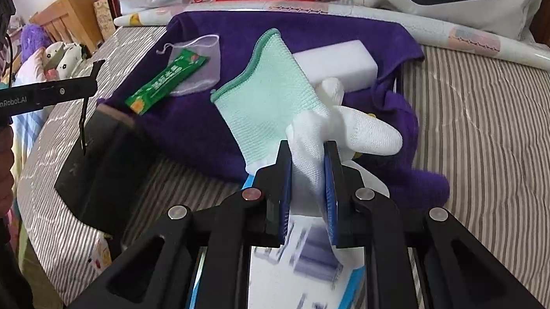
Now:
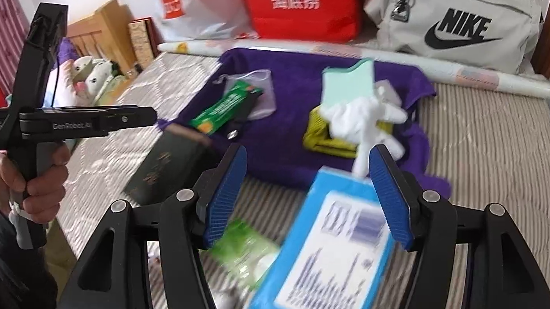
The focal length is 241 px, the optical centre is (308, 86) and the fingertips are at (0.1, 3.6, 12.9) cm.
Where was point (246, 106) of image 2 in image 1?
[185, 78]
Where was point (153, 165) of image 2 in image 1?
[79, 153]
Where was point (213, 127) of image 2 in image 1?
[145, 105]
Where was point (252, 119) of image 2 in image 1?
[190, 93]
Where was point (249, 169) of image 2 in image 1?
[178, 156]
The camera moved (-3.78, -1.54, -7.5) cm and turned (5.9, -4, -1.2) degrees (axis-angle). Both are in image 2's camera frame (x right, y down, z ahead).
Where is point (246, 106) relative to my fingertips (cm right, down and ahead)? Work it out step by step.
Same point in image 1: (185, 78)
Lens distortion: too large to triangulate
Depth ~ 36.1 cm
Right of the camera ~ -9.5 cm
Down from the camera ~ 3.0 cm
From the fingertips = (right, down, depth) - fingertips = (-9.5, 3.0, 36.1) - (0.1, 3.6, 12.9) = (-9.6, -0.6, 23.2) cm
Between the fingers? no
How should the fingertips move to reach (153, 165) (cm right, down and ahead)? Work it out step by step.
Same point in image 1: (79, 153)
Lens distortion: too large to triangulate
Depth ~ 23.6 cm
Right of the camera ~ -18.6 cm
Down from the camera ~ 9.5 cm
From the fingertips = (right, down, depth) - fingertips = (-18.6, 9.5, 23.6) - (0.1, 3.6, 12.9) = (-18.7, 5.9, 10.7) cm
Between the fingers? no
